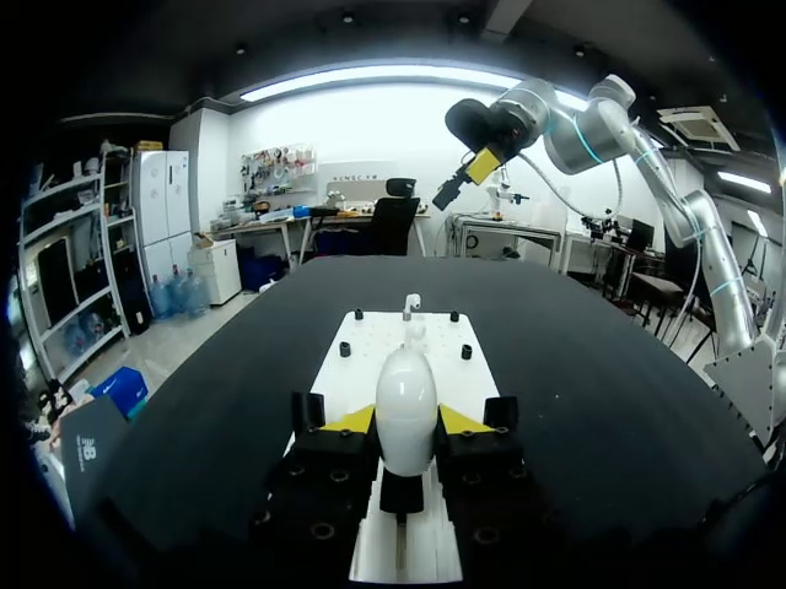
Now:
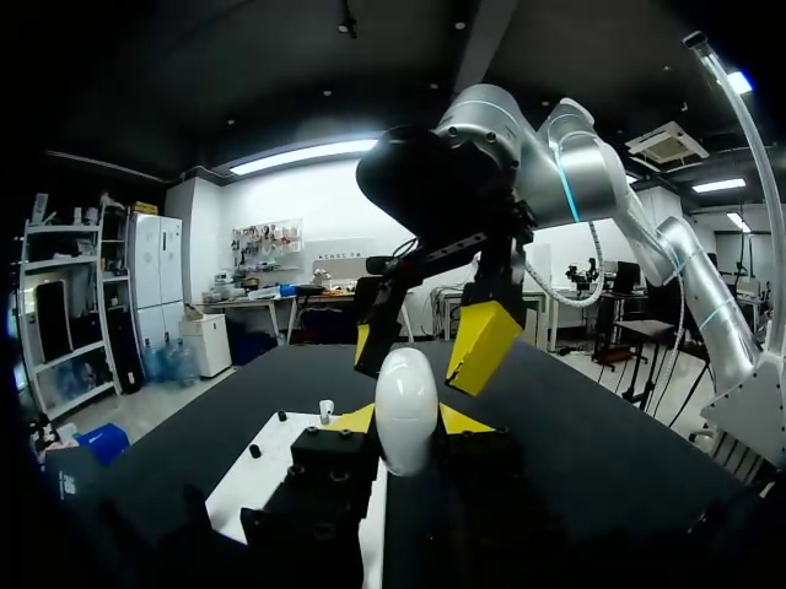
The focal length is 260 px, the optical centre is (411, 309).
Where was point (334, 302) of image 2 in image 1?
[350, 223]
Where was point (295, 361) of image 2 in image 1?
[341, 269]
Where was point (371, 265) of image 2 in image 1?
[392, 187]
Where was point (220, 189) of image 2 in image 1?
[228, 117]
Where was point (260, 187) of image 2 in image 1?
[272, 111]
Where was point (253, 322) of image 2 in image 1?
[264, 245]
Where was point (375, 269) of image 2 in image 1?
[396, 190]
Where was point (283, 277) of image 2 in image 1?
[295, 200]
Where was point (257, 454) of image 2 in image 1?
[347, 353]
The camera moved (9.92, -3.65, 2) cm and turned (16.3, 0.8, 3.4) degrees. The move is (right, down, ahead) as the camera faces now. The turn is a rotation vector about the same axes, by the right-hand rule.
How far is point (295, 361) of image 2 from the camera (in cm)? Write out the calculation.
In image 1: (341, 269)
Lens distortion: too large to triangulate
Estimated depth ≈ 54.2 cm
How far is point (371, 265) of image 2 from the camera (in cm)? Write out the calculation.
In image 1: (392, 187)
Lens distortion: too large to triangulate
Estimated depth ≈ 202.2 cm
